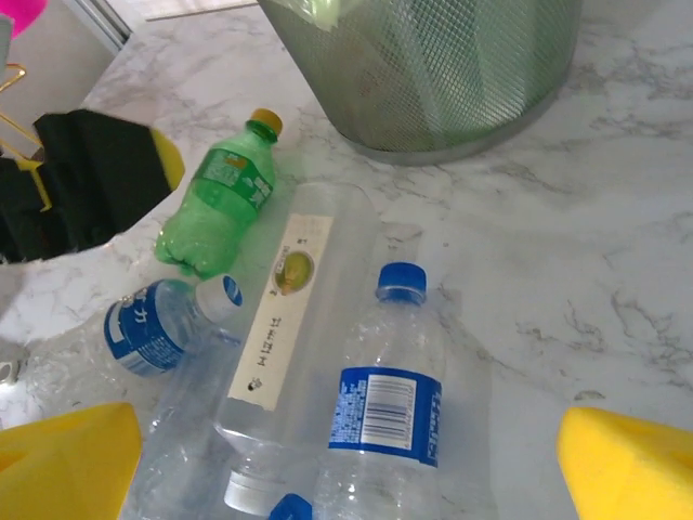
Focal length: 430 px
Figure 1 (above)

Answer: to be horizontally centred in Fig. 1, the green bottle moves right.
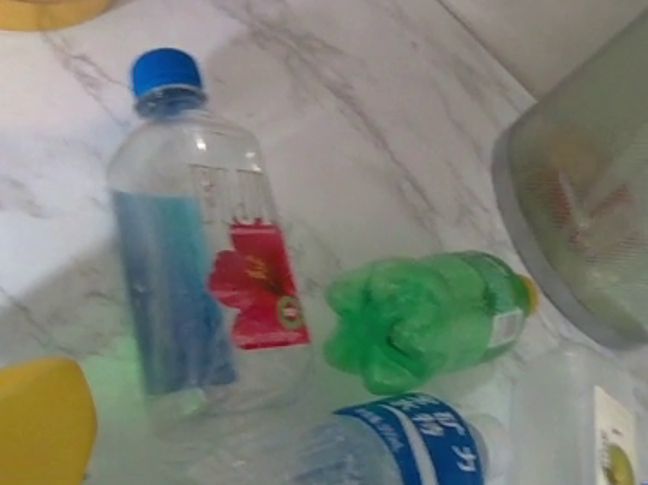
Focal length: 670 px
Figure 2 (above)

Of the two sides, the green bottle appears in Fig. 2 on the right.
